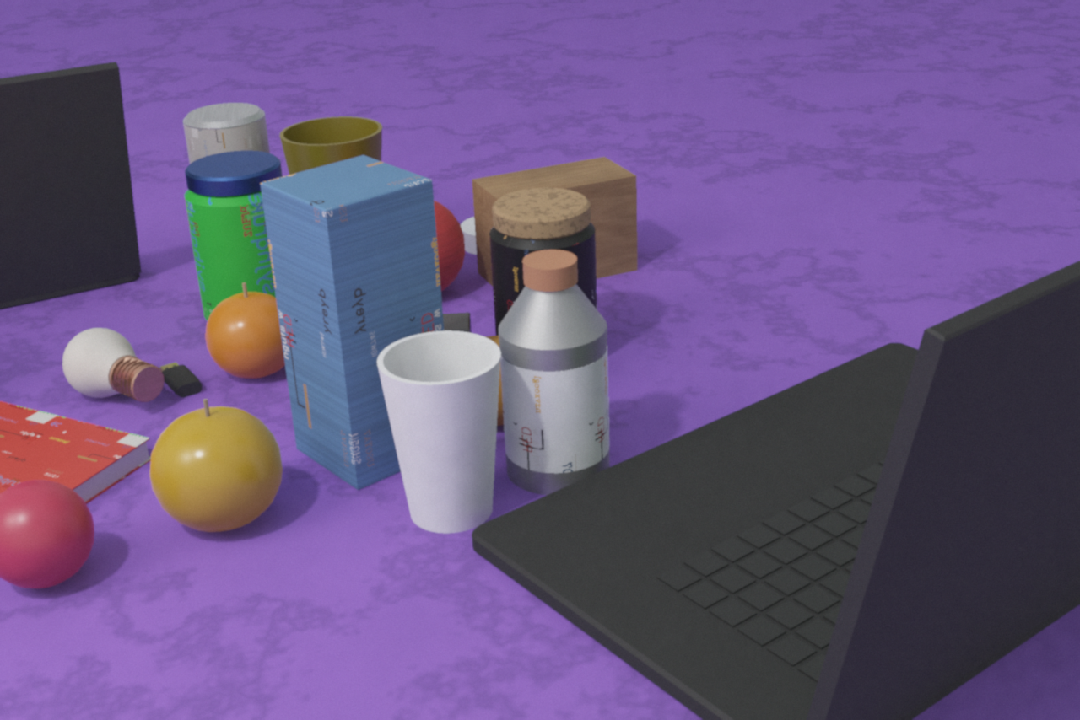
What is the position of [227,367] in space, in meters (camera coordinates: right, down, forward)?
(-0.211, 0.005, 0.907)

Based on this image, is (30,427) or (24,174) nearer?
(30,427)

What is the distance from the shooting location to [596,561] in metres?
0.69

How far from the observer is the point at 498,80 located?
5.418 feet

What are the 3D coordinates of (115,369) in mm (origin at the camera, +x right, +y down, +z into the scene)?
(-277, 6, 877)

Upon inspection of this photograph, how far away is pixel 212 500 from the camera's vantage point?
71.9cm

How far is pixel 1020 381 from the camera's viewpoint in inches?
18.76

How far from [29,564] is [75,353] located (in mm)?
235

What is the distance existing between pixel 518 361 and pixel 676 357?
0.704 ft

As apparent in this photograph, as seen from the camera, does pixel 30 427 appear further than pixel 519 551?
Yes

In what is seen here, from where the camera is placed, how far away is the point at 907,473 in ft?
1.50

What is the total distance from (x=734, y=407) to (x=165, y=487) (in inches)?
14.03

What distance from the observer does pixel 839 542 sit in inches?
27.43

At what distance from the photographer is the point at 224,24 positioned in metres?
2.03

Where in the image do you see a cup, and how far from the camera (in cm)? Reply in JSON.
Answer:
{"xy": [444, 425], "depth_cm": 70.5}

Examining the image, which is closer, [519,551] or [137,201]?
[519,551]

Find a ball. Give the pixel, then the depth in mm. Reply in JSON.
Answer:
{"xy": [43, 534], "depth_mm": 682}

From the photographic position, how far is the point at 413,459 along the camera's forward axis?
0.72 meters

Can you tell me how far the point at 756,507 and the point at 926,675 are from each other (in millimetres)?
173
